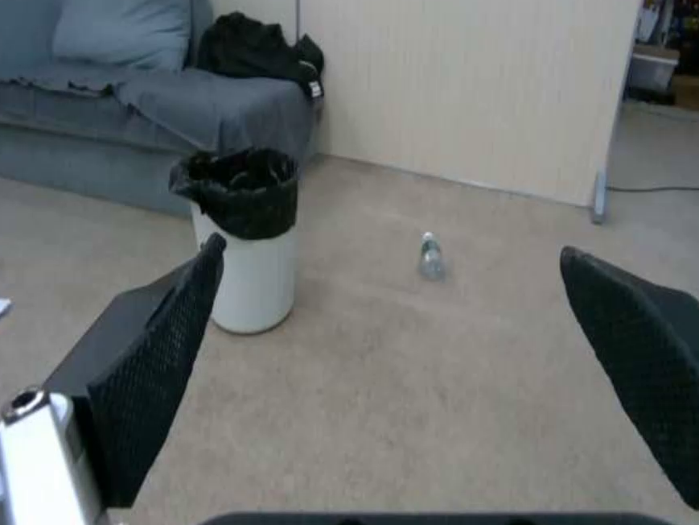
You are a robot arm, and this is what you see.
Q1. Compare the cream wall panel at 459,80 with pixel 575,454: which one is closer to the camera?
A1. Pixel 575,454.

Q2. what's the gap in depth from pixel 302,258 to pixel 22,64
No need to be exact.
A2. 0.6 meters.

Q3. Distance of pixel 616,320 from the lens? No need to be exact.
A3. 0.1 meters.

